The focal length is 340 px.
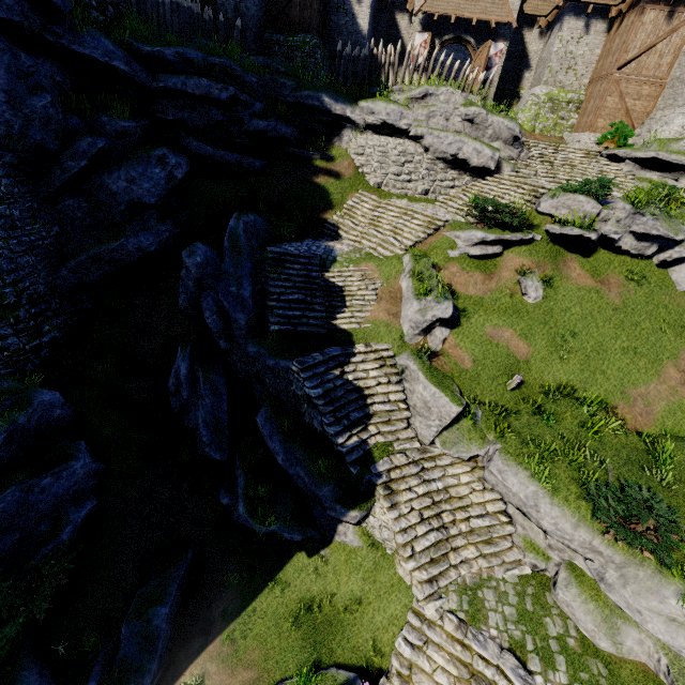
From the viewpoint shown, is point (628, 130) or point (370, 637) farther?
point (628, 130)

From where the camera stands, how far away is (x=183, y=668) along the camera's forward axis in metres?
9.77

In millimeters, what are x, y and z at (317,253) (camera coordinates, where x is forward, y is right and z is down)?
(15258, -1120, -3981)

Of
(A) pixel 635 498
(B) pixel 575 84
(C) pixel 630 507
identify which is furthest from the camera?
(B) pixel 575 84

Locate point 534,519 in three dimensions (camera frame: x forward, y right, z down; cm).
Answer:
(980, 550, 507)

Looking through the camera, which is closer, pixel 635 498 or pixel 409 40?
pixel 635 498

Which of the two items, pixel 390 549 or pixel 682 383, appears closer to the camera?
pixel 390 549

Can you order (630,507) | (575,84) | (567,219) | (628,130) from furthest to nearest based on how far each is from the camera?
(575,84) → (628,130) → (567,219) → (630,507)

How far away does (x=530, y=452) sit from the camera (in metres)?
10.6

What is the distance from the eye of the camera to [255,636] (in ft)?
32.6

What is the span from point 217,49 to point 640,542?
21.9 m

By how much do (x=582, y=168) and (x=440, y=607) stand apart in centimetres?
2257

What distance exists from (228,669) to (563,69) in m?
34.5

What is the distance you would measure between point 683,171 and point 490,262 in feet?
42.8

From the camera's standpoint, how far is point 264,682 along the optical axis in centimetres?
884

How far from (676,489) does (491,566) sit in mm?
5673

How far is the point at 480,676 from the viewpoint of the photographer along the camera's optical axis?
8.23m

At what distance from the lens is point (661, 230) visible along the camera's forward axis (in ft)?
44.4

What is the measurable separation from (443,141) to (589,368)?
1314 centimetres

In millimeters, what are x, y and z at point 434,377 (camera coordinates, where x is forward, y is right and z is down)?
(12133, 3242, 1232)

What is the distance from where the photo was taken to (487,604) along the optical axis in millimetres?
9297

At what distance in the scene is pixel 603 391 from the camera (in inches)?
500

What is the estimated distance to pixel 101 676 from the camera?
29.5ft
